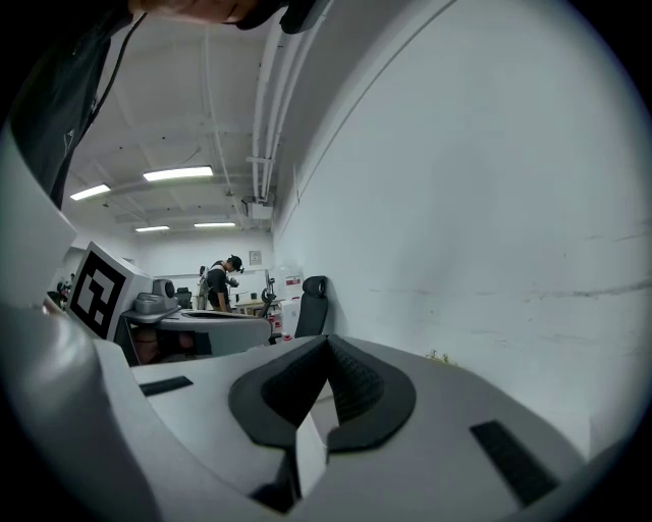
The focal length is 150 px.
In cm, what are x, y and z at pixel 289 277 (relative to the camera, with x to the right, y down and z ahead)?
(-47.3, 23.6, 186.7)

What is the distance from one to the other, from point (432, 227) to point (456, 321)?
0.308 meters

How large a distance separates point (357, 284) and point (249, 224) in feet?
16.214

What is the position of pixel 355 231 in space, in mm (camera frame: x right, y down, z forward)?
(154, -153, 855)

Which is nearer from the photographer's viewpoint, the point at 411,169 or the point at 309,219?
the point at 411,169

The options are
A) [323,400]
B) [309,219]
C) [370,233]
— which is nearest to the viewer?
[323,400]

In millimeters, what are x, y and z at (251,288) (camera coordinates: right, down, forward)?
(-2613, 993, 4862)

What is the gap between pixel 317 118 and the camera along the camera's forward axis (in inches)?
49.26

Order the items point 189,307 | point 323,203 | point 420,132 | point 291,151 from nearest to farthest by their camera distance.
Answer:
point 420,132
point 323,203
point 291,151
point 189,307

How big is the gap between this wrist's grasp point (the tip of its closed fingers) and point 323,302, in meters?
1.019

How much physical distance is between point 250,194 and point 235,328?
13.959 feet

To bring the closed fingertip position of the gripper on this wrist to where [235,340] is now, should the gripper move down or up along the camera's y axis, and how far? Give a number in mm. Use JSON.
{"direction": "down", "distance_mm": 24}

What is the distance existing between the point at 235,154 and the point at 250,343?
3.535m

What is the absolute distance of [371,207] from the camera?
71.6 cm

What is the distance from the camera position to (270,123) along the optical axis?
1.242 m

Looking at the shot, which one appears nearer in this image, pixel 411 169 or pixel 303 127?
pixel 411 169

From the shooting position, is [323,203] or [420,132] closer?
[420,132]

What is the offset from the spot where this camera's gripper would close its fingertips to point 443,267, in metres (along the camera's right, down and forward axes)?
(0.371, -0.025, 0.309)

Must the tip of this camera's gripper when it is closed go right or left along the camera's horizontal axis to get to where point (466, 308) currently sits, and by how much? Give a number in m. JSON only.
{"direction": "right", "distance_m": 0.408}

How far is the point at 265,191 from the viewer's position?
2.620m

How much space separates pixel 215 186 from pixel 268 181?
1.839m

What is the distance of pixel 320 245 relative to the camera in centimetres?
134.0

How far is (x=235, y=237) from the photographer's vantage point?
4829 mm

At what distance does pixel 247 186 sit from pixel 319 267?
3.192m

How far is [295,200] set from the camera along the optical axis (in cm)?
204.5

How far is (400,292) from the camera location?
1.907 ft

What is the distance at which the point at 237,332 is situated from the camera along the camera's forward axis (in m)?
0.125
